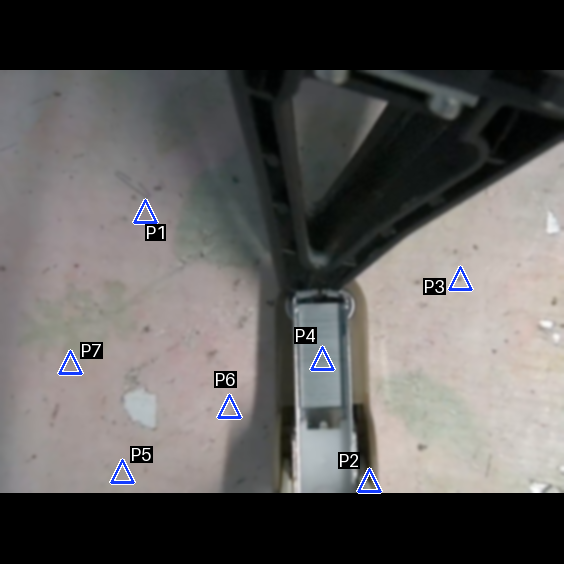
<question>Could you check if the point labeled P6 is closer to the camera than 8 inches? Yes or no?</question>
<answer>yes</answer>
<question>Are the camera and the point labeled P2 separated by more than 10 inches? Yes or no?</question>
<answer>no</answer>
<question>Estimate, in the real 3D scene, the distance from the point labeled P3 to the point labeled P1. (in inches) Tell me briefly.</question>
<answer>~3.9 inches</answer>
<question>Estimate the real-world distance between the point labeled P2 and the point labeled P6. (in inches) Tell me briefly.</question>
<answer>Straight line: 1.9 inches.</answer>
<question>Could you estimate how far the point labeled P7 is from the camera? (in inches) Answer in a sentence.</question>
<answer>It's about 6.2 inches away.</answer>
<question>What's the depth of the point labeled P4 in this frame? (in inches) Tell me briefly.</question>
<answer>Somewhere near 5.4 inches.</answer>
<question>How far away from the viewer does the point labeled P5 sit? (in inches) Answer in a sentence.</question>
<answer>It's 5.9 inches away.</answer>
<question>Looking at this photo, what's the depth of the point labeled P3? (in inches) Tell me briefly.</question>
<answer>6.0 inches or so.</answer>
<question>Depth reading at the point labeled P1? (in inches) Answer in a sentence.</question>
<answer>It's roughly 6.4 inches from the lens.</answer>
